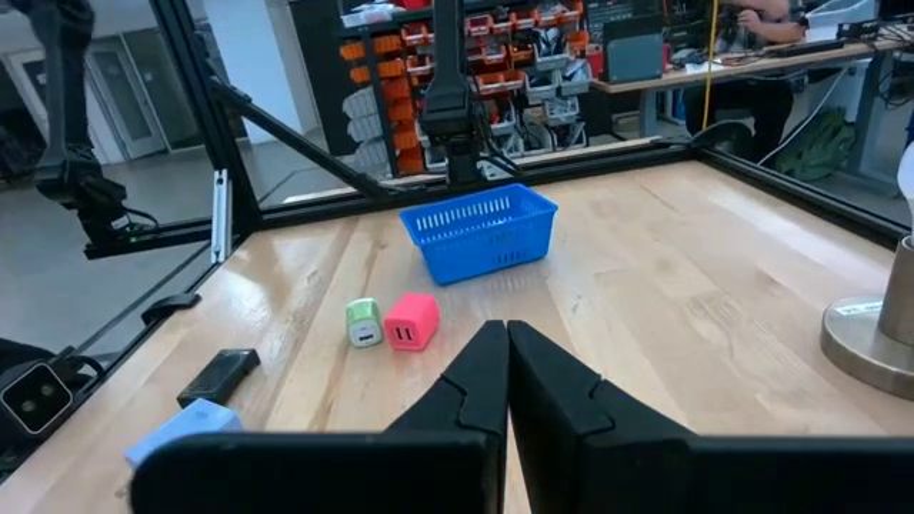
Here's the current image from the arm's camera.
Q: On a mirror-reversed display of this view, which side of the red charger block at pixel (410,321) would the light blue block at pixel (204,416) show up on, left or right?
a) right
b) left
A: a
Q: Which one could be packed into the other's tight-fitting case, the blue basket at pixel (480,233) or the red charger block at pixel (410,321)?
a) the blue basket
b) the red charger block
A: b
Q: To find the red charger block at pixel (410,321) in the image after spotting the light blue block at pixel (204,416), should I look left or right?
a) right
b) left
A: a
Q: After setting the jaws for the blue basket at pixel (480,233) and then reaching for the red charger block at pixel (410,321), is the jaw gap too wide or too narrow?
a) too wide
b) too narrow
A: a
